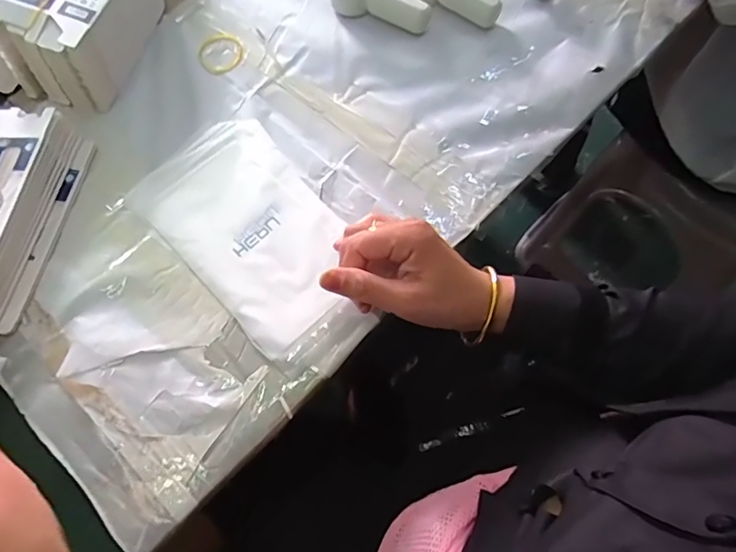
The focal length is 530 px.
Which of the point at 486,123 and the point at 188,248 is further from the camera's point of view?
the point at 486,123

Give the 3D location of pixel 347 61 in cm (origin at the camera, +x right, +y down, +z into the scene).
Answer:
(-2.2, -21.9, 54.5)

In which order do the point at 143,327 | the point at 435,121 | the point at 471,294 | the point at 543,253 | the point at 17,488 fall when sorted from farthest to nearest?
1. the point at 543,253
2. the point at 435,121
3. the point at 143,327
4. the point at 471,294
5. the point at 17,488

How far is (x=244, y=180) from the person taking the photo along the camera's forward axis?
48.9cm

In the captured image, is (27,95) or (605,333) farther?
(27,95)

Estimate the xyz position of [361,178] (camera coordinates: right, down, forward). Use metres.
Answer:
(-0.006, -0.090, 0.494)

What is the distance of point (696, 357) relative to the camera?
39.1 cm

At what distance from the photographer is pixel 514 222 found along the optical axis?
50.73 inches

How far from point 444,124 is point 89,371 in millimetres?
383

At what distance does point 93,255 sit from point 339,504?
382mm

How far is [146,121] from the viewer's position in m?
0.522

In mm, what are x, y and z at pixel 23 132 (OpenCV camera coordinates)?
(-310, -129, 464)

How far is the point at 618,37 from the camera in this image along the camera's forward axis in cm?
55.8

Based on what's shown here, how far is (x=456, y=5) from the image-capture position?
55.7cm

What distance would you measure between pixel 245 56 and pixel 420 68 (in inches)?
7.15

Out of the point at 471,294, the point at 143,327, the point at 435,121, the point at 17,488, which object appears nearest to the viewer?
the point at 17,488

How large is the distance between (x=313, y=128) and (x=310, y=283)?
0.165 metres

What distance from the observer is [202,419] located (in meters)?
0.409

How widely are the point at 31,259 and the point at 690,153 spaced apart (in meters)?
0.761

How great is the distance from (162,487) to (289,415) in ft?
0.351

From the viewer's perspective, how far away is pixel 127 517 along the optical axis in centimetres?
38.3

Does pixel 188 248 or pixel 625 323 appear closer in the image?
pixel 625 323

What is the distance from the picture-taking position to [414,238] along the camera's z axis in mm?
385
